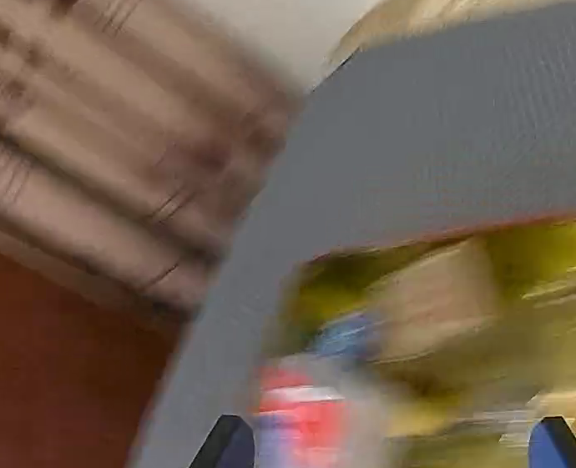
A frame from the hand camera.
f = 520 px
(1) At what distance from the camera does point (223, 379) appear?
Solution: 38.3 cm
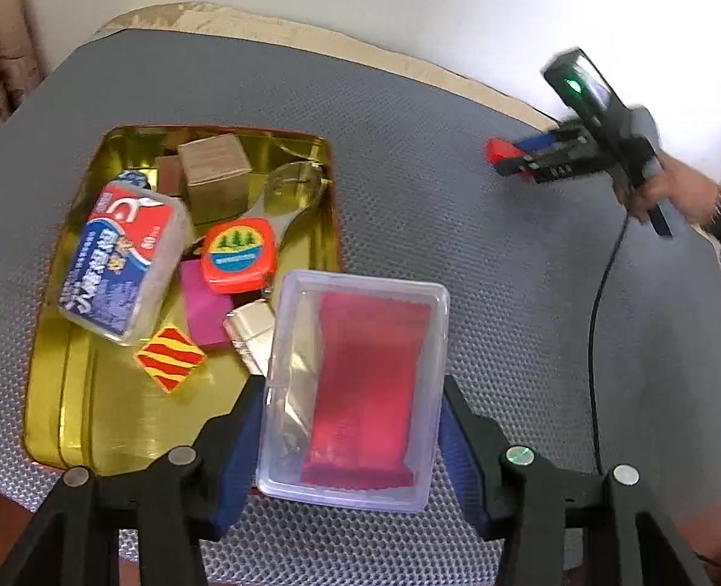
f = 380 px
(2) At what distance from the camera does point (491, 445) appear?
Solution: 8.3 cm
